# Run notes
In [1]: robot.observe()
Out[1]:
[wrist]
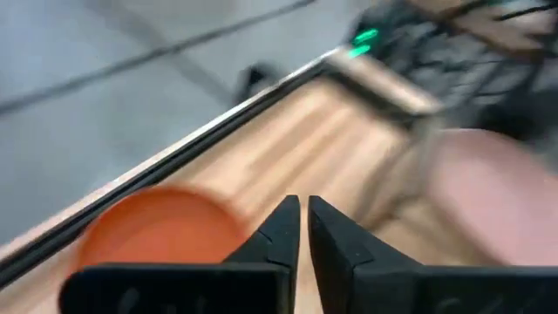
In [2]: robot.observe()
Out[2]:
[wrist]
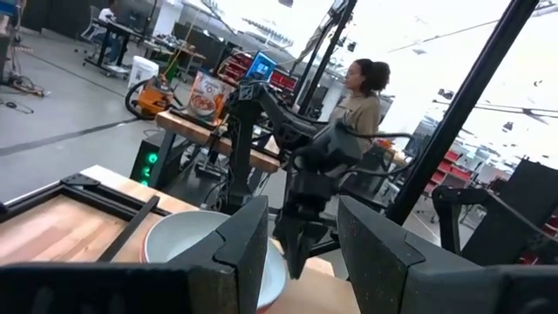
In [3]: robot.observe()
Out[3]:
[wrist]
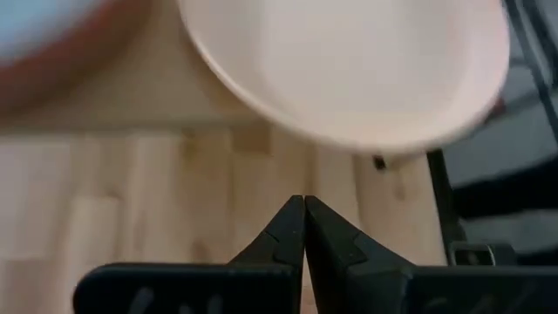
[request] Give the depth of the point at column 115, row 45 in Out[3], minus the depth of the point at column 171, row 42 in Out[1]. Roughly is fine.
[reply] -1767 mm
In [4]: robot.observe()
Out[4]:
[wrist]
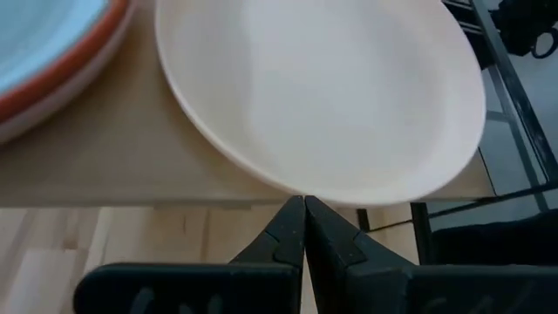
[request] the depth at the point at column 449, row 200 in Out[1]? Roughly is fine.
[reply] 293 mm
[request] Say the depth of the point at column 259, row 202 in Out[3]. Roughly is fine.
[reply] 271 mm
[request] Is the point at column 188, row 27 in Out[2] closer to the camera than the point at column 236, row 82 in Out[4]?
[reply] no
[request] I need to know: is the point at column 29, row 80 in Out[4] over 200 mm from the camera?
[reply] no
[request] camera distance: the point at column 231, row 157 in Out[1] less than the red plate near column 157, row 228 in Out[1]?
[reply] no
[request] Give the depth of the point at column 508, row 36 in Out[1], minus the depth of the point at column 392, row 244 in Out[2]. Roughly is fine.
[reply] 1164 mm
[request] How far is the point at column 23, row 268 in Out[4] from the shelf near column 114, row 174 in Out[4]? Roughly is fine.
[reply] 176 mm
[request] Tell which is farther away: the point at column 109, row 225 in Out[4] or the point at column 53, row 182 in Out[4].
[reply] the point at column 109, row 225 in Out[4]
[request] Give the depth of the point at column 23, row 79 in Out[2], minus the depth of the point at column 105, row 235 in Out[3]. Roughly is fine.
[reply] 3061 mm
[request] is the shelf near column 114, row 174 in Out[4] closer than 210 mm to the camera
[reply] yes
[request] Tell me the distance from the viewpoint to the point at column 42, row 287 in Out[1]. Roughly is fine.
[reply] 298 mm
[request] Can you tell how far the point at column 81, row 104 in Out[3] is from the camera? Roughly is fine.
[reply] 265 mm
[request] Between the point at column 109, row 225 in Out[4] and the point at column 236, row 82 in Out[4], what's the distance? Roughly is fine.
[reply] 176 mm
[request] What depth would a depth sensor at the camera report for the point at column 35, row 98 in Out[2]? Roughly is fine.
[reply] 3112 mm
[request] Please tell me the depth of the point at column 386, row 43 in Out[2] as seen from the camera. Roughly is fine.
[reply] 4534 mm
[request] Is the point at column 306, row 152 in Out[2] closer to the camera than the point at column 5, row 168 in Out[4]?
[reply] no
